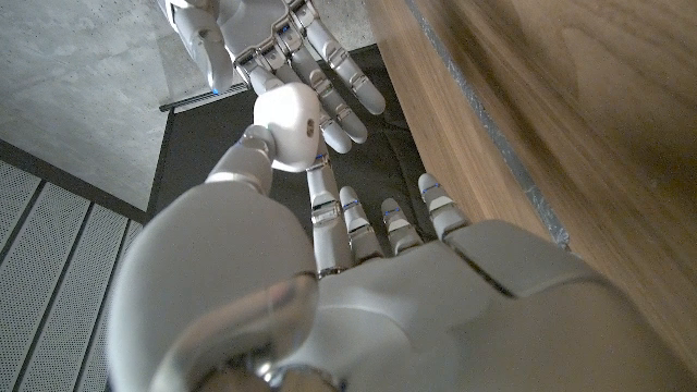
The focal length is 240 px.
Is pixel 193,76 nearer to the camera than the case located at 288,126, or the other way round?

The case located at 288,126.

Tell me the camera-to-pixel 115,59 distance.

78.5 centimetres.

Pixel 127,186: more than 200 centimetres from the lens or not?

Nope.

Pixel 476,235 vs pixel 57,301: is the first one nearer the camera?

Yep.

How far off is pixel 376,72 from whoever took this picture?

74.6 centimetres.

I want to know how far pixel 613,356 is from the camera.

4.6 centimetres.

